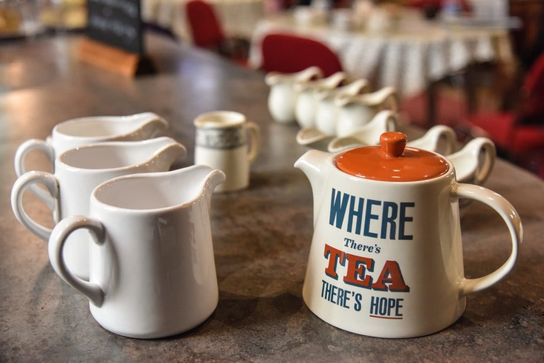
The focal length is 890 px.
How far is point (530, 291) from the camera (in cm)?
97.3
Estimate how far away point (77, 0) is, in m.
2.897
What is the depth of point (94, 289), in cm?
88.1
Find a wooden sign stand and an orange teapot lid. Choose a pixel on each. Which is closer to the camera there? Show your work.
Wooden sign stand: pixel (109, 57), depth ≈ 215.3 cm
Orange teapot lid: pixel (391, 161), depth ≈ 90.1 cm
Depths: 90.1 < 215.3
Answer: orange teapot lid
